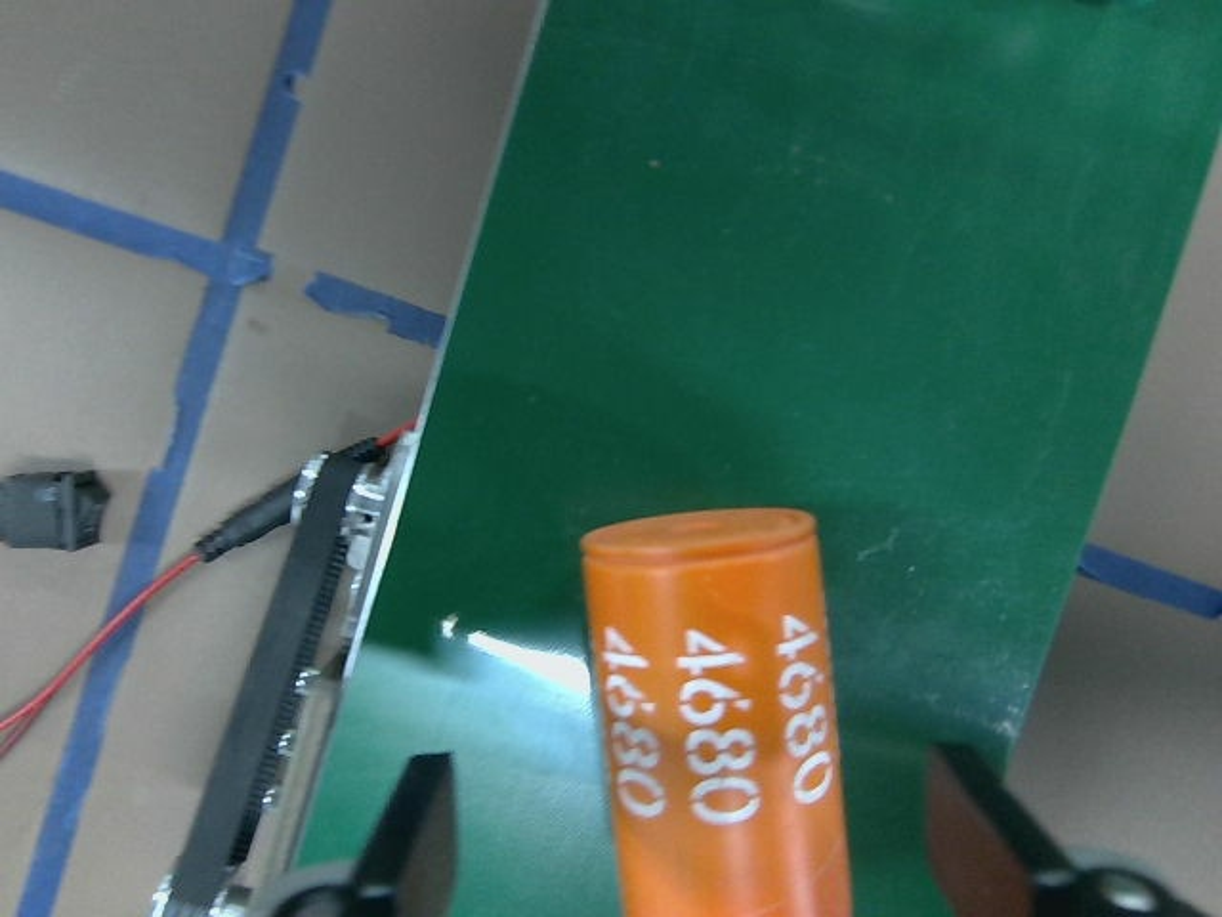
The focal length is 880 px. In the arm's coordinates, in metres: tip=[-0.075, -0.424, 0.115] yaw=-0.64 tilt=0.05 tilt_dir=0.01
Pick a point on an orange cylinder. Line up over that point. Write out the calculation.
Orange cylinder: pixel (718, 726)
Going straight down, the gripper lands at: (684, 778)
Offset right in the picture ≈ 0.005 m
Offset up in the picture ≈ 0.012 m
Picture right, in the arm's axes = (cos(yaw), sin(yaw)) = (cos(-0.64), sin(-0.64)) = (0.802, -0.597)
Picture up, in the arm's axes = (-sin(yaw), cos(yaw)) = (0.597, 0.802)
Move = offset right × picture right + offset up × picture up = 0.005 × (0.802, -0.597) + 0.012 × (0.597, 0.802) = (0.011, 0.007) m
Goal = tip + move = (-0.075, -0.424) + (0.011, 0.007) = (-0.064, -0.417) m
Distance to move = √(0.011² + 0.007²) = 0.013 m
Lined up to begin with (within 0.02 m)? 0.013 < 0.02, so yes
